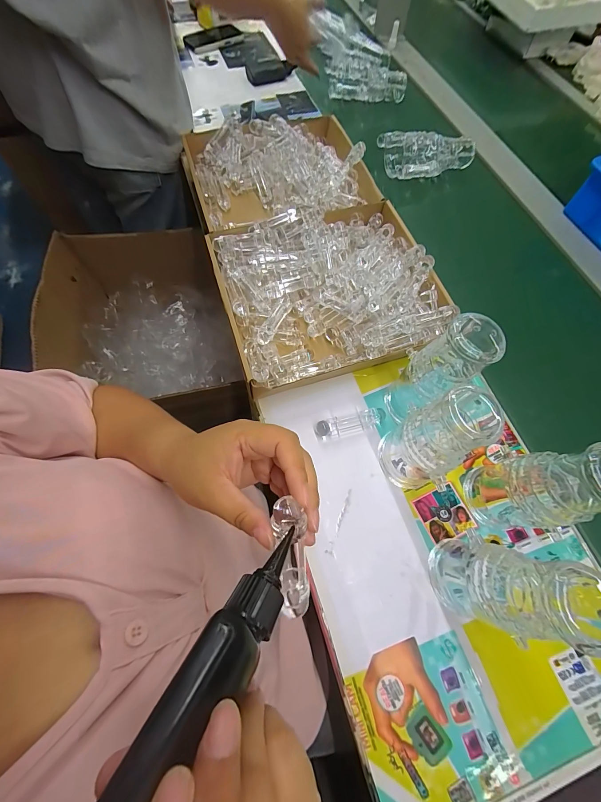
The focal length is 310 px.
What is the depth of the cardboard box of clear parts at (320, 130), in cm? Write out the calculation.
Opposite edges: (193, 187), (364, 163)
Real size ≈ 32.1 cm
Size in the image = √((364 - 193)² + (187 - 163)²) = 173 px
Distance from the camera = focal length × real size / size in the image = 310 × 32.1 / 173 = 57.5 cm
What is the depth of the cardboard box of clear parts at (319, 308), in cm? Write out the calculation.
Opposite edges: (230, 321), (433, 258)
Real size ≈ 32.2 cm
Size in the image = √((433 - 230)² + (321 - 258)²) = 213 px
Distance from the camera = focal length × real size / size in the image = 310 × 32.2 / 213 = 46.9 cm
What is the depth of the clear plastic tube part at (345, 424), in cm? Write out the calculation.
Opposite edges: (314, 433), (385, 415)
Real size ≈ 9.9 cm
Size in the image = √((385 - 314)² + (433 - 415)²) = 73 px
Distance from the camera = focal length × real size / size in the image = 310 × 9.9 / 73 = 42.0 cm
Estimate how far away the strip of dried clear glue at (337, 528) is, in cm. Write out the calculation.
Opposite edges: (349, 489), (329, 555)
Real size ≈ 8.5 cm
Size in the image = √((349 - 329)² + (555 - 489)²) = 69 px
Distance from the camera = focal length × real size / size in the image = 310 × 8.5 / 69 = 38.2 cm
